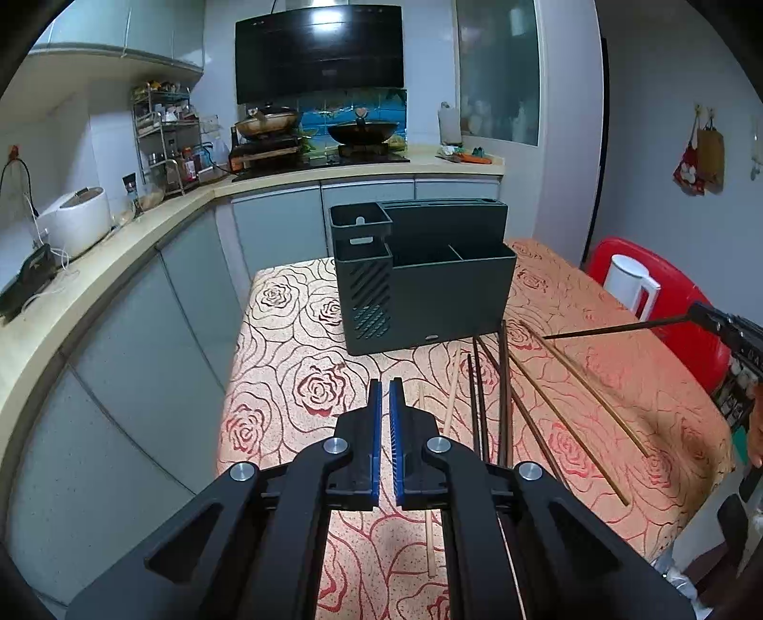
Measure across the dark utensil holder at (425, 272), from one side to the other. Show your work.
Physical size ≈ 17.2 cm
Edges: (419, 200), (434, 342)
Size in the image = √((434 - 419)² + (342 - 200)²) = 143 px
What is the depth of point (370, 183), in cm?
105.1
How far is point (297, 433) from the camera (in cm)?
26.8
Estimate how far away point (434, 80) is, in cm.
123.1
